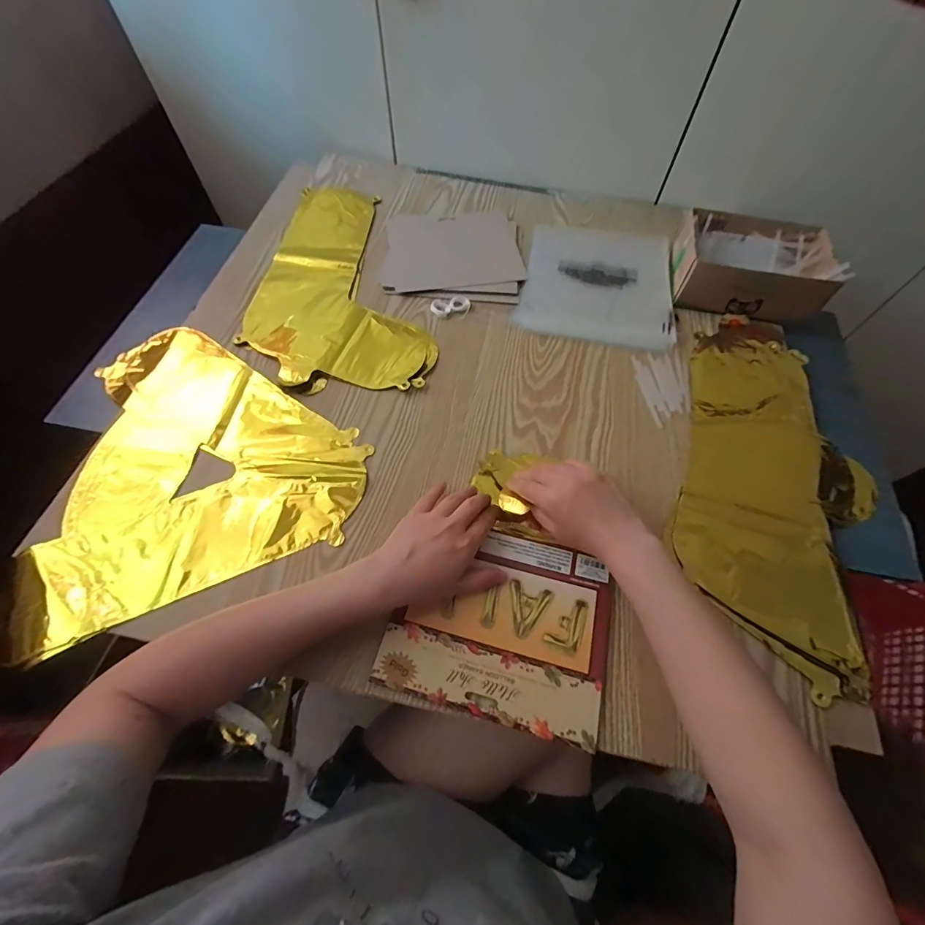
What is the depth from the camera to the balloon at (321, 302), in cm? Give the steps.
Edges: (316, 188), (316, 392)
Physical size across the line of sight ≈ 28.9 cm
Size in pixels = 392 − 188 = 204 px
Focal length ≈ 420 px
Distance = focal length × physical size / size in pixels = 420 × 28.9 / 204 = 59.5 cm
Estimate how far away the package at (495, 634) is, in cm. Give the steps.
Edges: (386, 628), (603, 691)
Physical size across the line of sight ≈ 20.9 cm
Size in pixels = √((603 − 386)² + (691 − 628)²) = 226 px
Distance = focal length × physical size / size in pixels = 420 × 20.9 / 226 = 38.8 cm
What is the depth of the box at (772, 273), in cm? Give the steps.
Edges: (671, 246), (850, 276)
Physical size across the line of sight ≈ 25.1 cm
Size in pixels = √((850 − 671)² + (276 − 246)²) = 181 px
Distance = focal length × physical size / size in pixels = 420 × 25.1 / 181 = 58.2 cm
